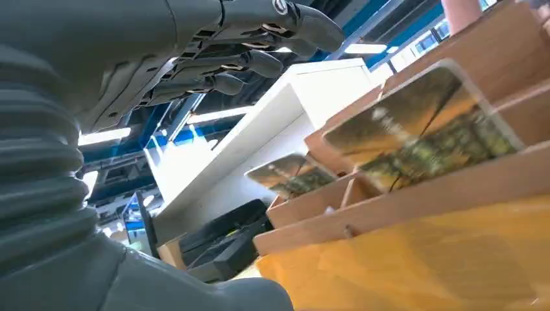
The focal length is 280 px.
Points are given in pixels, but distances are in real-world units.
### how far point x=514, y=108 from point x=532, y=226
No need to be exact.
It's about 44 mm.

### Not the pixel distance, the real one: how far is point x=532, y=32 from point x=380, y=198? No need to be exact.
Estimated: 144 mm.

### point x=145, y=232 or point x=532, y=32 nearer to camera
I'd say point x=532, y=32.

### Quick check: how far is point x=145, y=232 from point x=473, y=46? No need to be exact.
Just about 1112 mm.

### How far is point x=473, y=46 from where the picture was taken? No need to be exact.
I'd say 183 mm.

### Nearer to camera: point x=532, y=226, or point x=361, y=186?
Point x=532, y=226 is closer.

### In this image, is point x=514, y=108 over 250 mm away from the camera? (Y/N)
N

